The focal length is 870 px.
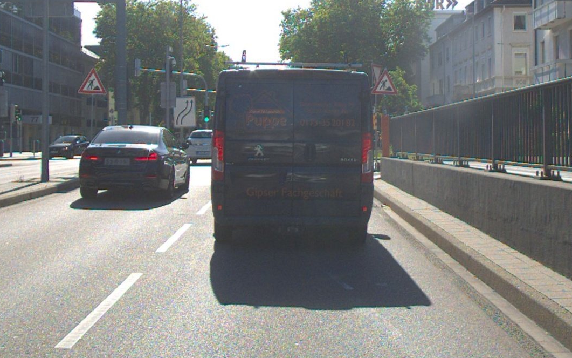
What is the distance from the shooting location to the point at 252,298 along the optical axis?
7776mm

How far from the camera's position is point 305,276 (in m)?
8.94

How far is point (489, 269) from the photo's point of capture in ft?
28.6

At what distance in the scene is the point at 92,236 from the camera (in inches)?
473

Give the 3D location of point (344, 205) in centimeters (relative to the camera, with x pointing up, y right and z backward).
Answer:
(-31, 71, -1051)

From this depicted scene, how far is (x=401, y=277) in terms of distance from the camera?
8923 mm

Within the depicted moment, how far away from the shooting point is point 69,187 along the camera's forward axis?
2044 centimetres

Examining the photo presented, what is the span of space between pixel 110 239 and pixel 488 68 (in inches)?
2590

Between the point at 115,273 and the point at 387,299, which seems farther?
the point at 115,273

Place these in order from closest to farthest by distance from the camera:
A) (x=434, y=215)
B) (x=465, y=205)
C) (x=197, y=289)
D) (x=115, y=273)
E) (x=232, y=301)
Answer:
(x=232, y=301) < (x=197, y=289) < (x=115, y=273) < (x=465, y=205) < (x=434, y=215)

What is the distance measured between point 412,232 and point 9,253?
5597mm

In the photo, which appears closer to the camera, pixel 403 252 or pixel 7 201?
pixel 403 252

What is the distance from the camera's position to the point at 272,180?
10.5 meters

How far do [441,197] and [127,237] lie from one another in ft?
17.8

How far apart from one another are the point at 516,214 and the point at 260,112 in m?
3.18

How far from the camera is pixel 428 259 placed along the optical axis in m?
10.00

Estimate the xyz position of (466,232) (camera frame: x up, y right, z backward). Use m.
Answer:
(-0.65, 2.33, -11.25)

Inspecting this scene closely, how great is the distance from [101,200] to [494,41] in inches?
2297

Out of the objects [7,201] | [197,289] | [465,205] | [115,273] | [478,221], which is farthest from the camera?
[7,201]

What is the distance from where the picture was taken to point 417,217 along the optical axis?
13.5 m

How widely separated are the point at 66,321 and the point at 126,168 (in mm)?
10119

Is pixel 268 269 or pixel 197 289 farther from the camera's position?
pixel 268 269

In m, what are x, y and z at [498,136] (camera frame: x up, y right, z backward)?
(0.55, 2.91, -11.81)
